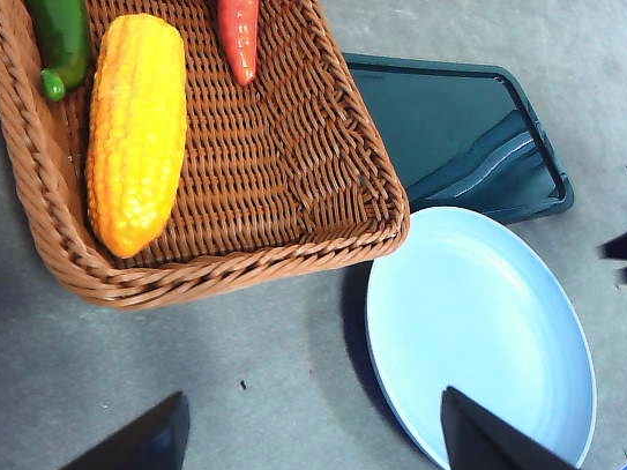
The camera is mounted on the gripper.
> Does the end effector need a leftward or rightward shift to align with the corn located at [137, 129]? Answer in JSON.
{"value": "left"}
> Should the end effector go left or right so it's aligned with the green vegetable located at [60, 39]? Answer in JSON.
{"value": "left"}
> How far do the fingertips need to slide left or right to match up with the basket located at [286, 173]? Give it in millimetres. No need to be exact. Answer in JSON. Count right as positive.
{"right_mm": -22}
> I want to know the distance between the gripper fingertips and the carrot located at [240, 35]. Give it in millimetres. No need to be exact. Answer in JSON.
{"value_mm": 308}
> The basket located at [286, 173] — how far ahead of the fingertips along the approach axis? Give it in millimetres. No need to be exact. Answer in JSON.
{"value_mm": 256}
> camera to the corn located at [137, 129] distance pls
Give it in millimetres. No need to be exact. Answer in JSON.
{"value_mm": 258}
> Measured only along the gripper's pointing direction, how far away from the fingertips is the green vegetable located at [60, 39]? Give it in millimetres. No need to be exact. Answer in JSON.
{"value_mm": 198}
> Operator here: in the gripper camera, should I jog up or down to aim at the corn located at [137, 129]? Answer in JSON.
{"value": "up"}
